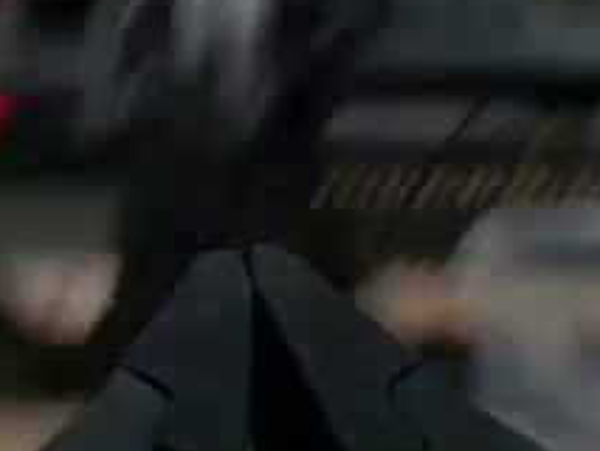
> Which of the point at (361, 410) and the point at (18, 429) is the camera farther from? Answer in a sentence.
Of the two, the point at (361, 410) and the point at (18, 429), the farther is the point at (18, 429).
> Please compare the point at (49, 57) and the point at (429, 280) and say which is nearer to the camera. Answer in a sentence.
Weighing the point at (49, 57) against the point at (429, 280) for camera distance, the nearer is the point at (429, 280).
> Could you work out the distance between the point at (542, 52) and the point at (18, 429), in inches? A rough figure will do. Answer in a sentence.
Going straight from the point at (542, 52) to the point at (18, 429) covers 26in.
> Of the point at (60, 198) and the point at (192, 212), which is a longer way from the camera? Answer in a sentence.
For the point at (60, 198) versus the point at (192, 212), the deeper object is the point at (60, 198).
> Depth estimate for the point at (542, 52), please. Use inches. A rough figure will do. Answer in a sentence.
The camera sees the point at (542, 52) at a depth of 40in.
